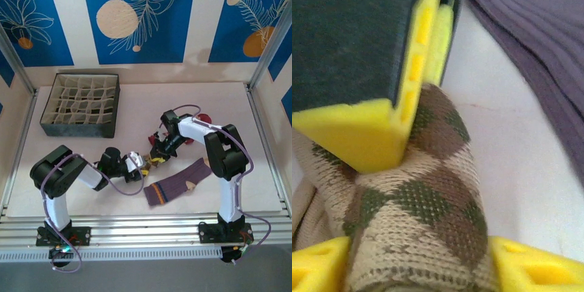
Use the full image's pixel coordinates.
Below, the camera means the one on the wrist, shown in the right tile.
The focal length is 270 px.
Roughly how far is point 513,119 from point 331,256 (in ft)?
0.378

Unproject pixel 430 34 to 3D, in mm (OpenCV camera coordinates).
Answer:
(-2, -32, 78)

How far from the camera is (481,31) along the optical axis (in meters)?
0.208

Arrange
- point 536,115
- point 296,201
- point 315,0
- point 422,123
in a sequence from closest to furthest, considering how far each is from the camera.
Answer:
point 315,0 < point 422,123 < point 296,201 < point 536,115

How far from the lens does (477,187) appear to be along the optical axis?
0.085 meters

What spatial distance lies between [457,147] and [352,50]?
0.142ft

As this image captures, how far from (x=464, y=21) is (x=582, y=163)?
0.486ft

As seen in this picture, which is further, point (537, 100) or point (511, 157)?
point (537, 100)

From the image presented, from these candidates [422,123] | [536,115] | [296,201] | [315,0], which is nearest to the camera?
[315,0]

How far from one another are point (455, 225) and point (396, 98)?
36 millimetres

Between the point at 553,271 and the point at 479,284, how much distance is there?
0.074 feet

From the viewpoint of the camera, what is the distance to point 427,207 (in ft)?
0.228

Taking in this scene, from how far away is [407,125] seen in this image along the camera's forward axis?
0.257 feet

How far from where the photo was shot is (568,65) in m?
0.164

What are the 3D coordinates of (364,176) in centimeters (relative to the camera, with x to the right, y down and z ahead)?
(-2.4, 1.0, 8.7)

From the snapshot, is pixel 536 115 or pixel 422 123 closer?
pixel 422 123

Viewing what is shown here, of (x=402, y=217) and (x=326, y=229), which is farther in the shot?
(x=326, y=229)

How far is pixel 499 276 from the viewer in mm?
74

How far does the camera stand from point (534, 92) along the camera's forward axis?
16.3cm

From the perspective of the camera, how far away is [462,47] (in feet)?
0.645

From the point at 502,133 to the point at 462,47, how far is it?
84 mm

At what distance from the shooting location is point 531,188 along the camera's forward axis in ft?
0.408

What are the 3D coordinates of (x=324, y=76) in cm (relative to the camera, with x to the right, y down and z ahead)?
(-2.9, -1.8, 6.5)
